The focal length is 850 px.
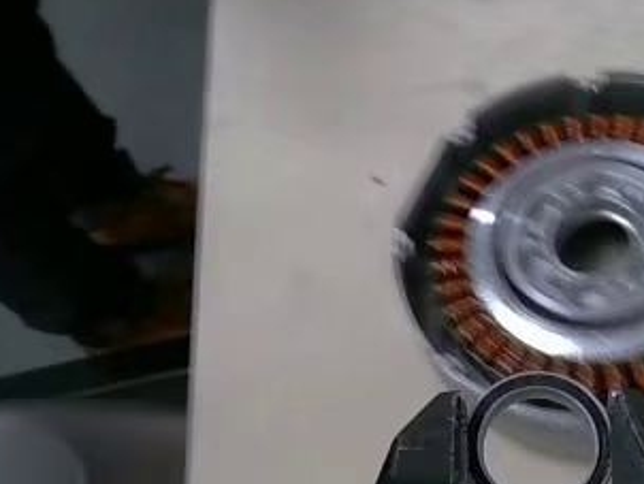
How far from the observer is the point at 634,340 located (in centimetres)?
16.2

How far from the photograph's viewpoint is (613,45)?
23.9cm

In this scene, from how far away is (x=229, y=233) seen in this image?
0.242 metres

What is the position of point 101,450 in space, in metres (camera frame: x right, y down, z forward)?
(-0.097, 0.094, 0.389)

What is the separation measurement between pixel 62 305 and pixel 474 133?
0.851 metres

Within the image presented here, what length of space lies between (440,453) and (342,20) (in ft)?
0.720

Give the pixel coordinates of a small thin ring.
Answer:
(538, 453)

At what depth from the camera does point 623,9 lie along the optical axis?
247 millimetres

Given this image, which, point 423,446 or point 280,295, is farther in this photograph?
point 280,295

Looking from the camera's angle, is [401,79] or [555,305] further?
[401,79]

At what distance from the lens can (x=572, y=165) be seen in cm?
19.0

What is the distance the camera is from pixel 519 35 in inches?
9.99

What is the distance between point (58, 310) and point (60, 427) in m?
0.627

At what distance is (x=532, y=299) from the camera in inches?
6.88

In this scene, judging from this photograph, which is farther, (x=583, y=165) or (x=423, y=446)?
(x=583, y=165)

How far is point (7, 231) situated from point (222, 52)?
0.672m

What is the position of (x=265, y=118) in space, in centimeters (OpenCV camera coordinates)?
(-1.6, -3.8, 26.6)

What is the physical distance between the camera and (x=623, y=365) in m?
0.162
